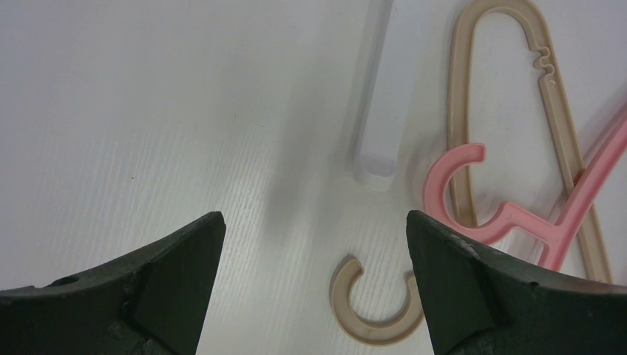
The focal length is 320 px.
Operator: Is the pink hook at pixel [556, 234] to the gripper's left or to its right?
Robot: right
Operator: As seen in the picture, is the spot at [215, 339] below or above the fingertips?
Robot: below
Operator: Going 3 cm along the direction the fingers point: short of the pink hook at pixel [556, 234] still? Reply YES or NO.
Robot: YES
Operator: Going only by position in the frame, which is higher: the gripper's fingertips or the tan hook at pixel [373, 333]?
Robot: the gripper's fingertips
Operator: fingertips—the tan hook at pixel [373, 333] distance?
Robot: approximately 15.7 cm
